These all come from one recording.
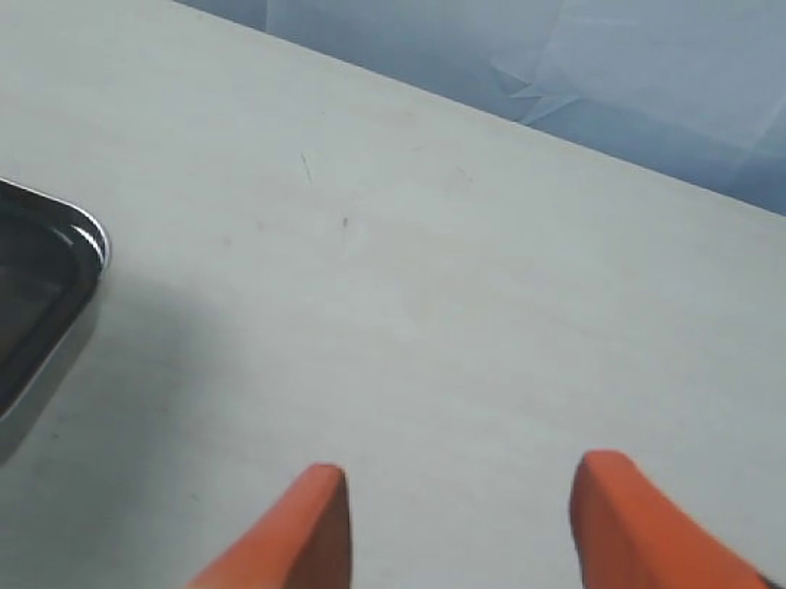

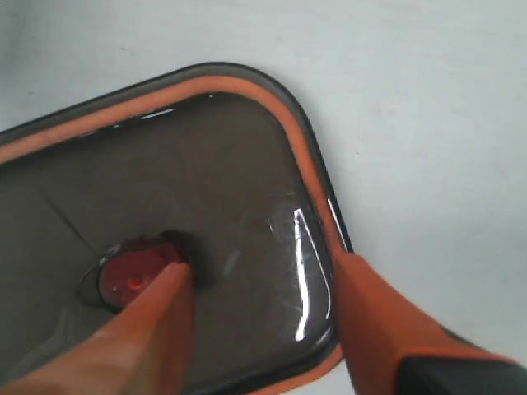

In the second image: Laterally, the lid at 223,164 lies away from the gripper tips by 1.8 centimetres left.
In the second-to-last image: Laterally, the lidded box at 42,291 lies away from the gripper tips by 23.6 centimetres left.
